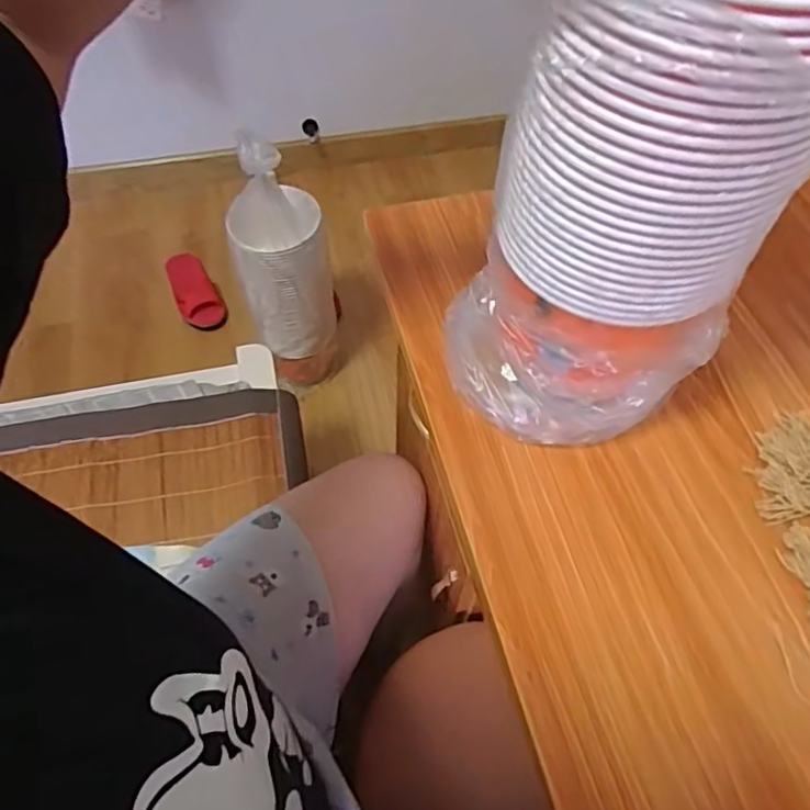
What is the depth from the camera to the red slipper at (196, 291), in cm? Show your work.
Opposite edges: (175, 255), (213, 330)
True size parallel to the image plane ≈ 19.7 cm
Apparent size = √((213 - 175)² + (330 - 255)²) = 84 px
Focal length ≈ 650 px
Depth = focal length × true size / apparent size = 650 × 19.7 / 84 = 152.4 cm
